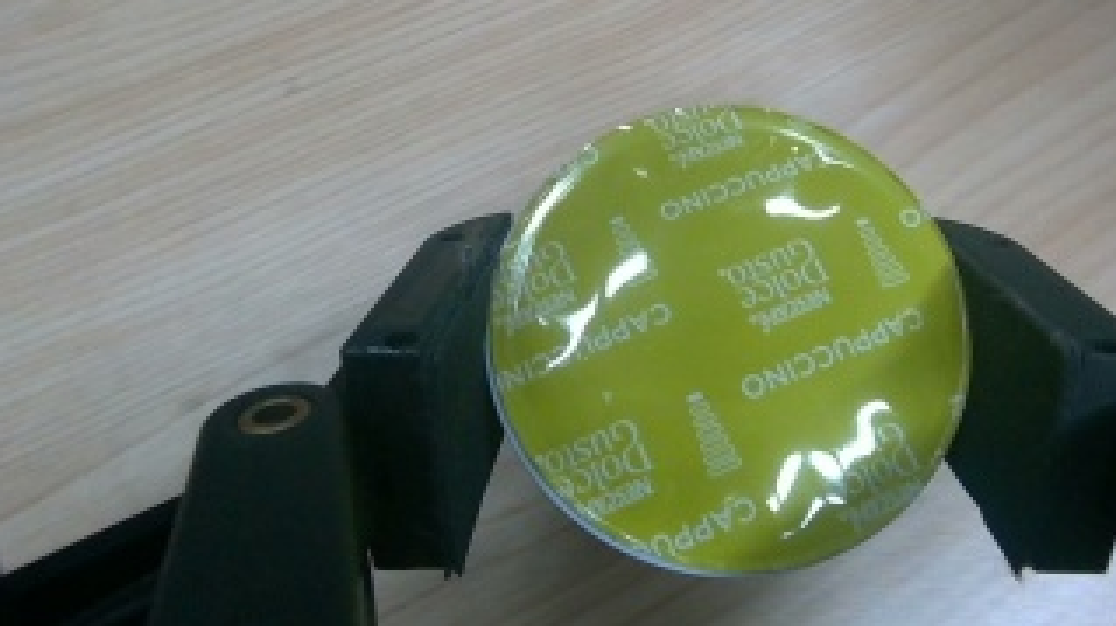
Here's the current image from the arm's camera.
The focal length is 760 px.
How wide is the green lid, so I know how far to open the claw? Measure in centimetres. about 5.3 cm
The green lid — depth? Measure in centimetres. about 8.0 cm
